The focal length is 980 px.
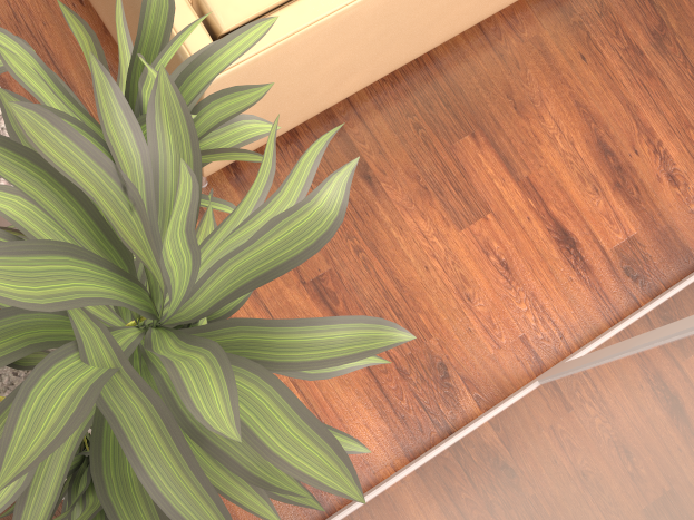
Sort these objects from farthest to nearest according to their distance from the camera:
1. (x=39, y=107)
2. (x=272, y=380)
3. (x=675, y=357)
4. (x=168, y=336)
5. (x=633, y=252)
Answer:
(x=633, y=252) > (x=675, y=357) > (x=168, y=336) > (x=272, y=380) > (x=39, y=107)

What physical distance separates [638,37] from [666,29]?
105mm

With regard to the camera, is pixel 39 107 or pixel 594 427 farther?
pixel 594 427

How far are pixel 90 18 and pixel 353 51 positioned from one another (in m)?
0.93

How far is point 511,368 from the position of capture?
2.96 m

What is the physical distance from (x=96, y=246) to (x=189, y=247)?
0.19m

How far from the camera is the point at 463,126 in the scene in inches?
123

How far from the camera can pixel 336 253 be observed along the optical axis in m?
2.97

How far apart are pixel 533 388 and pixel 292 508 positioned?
2.54ft

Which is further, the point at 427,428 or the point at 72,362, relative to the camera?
the point at 427,428

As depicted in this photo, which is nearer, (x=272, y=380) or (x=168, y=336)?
(x=272, y=380)

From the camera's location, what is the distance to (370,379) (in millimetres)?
2892

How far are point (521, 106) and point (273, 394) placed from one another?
2366 millimetres

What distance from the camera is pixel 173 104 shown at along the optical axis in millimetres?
1146

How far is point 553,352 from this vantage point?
2.99 metres

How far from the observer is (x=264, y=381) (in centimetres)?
98

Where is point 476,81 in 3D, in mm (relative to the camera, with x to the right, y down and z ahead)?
(408, -557, 3161)

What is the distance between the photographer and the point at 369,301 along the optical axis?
295 centimetres

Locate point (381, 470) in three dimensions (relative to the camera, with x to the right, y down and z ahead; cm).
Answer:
(10, 62, 283)

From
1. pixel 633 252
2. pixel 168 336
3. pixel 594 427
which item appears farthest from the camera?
pixel 633 252

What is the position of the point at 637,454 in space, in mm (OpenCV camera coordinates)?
(364, 243, 1205)

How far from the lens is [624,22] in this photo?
3.29 metres

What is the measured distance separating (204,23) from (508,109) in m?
1.18
